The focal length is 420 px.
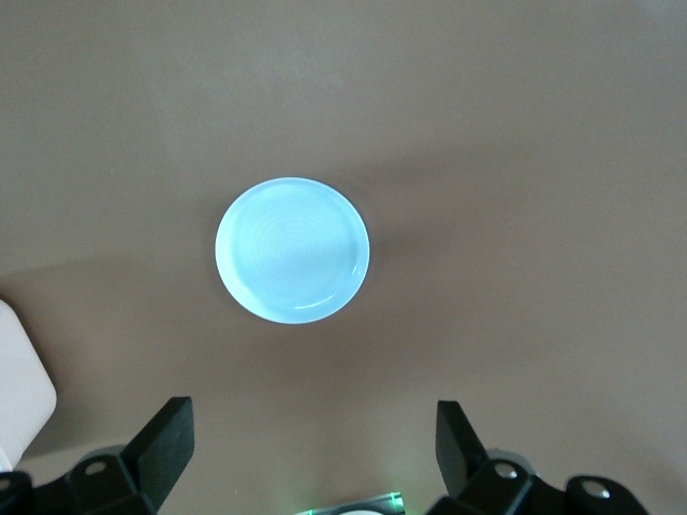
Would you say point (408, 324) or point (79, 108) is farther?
point (408, 324)

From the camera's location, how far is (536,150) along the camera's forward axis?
504 millimetres

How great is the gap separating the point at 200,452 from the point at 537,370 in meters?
0.510

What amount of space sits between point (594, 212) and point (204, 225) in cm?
49.5

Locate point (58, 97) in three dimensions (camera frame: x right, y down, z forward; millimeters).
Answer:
(-312, -176, 446)

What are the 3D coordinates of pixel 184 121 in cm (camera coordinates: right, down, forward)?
(-18.2, -15.4, 46.4)

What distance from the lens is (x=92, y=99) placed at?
44.9 centimetres

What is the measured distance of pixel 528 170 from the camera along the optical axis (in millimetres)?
511

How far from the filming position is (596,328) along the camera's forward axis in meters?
0.592

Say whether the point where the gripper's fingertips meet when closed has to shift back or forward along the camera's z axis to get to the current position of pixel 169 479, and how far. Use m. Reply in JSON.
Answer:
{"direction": "back", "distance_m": 0.035}

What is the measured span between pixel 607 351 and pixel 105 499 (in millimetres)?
680

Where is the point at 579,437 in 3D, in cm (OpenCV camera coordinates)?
(37.0, 28.3, 65.4)

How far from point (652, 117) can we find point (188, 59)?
548 mm

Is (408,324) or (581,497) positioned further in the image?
(408,324)

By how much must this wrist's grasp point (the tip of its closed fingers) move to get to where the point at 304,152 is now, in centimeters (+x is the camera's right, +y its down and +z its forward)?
(-3.8, -18.4, 32.0)

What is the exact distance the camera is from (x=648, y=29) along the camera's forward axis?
471mm

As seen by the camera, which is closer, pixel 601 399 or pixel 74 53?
pixel 74 53

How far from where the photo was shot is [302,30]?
1.457 feet

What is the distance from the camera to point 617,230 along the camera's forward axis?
0.546 m

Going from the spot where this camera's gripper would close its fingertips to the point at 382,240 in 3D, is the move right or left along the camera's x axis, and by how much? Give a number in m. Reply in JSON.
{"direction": "right", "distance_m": 0.057}

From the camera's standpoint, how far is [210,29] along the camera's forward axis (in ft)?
1.435

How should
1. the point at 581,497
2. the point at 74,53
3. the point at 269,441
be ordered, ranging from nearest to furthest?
the point at 581,497 → the point at 74,53 → the point at 269,441

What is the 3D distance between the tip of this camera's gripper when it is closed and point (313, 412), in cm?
46.6

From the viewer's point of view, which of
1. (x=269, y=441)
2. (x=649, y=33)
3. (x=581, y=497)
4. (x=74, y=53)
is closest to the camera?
(x=581, y=497)

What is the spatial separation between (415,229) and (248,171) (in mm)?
216

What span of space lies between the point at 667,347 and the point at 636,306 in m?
0.095

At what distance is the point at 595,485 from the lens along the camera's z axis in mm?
97
